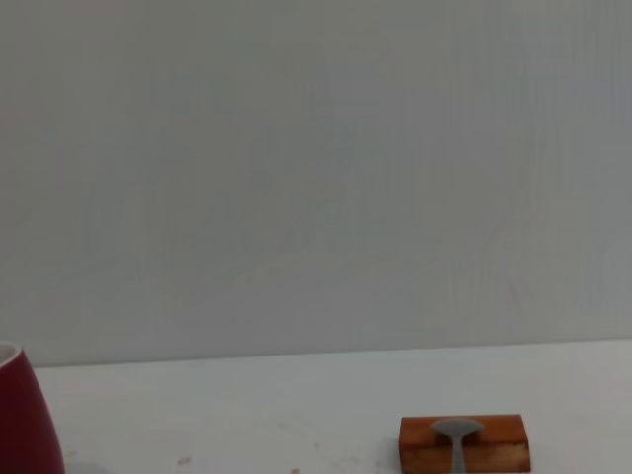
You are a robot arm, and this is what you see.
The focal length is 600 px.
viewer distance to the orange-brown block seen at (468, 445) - 28.6 cm.
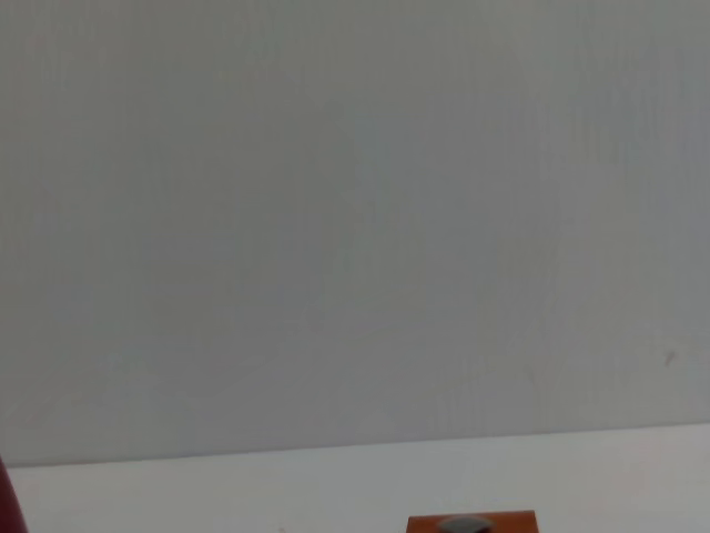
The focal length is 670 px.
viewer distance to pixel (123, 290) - 48.5 cm.
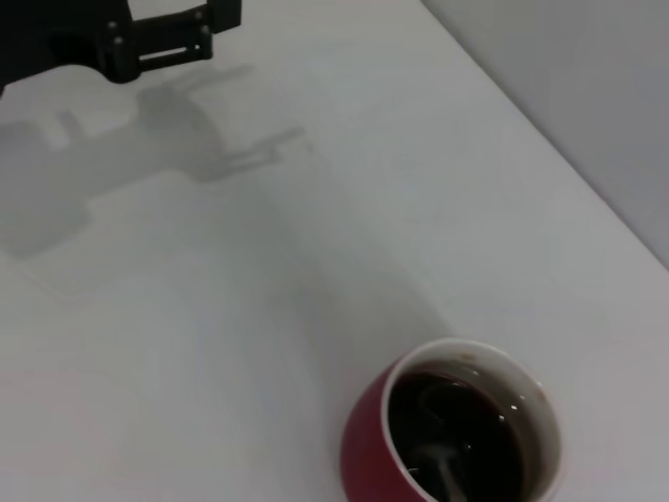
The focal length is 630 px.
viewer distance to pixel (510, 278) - 40.7 cm.
